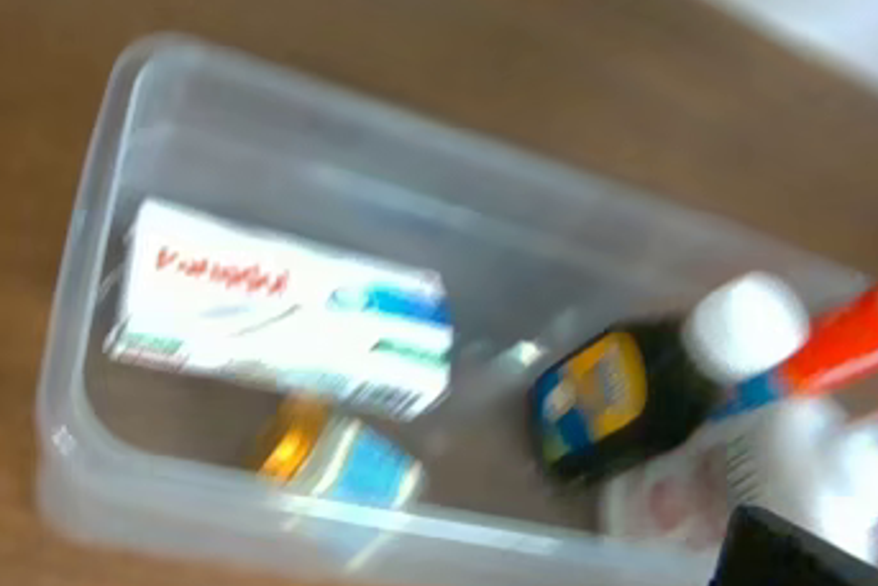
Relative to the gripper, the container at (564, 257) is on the right.
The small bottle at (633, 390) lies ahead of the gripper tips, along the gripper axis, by 182 mm.
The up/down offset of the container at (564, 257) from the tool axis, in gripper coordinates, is 70 mm down.
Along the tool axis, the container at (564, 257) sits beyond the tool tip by 224 mm.
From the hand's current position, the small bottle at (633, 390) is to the right.
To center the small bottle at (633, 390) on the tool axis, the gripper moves 115 mm to the right and 104 mm down.
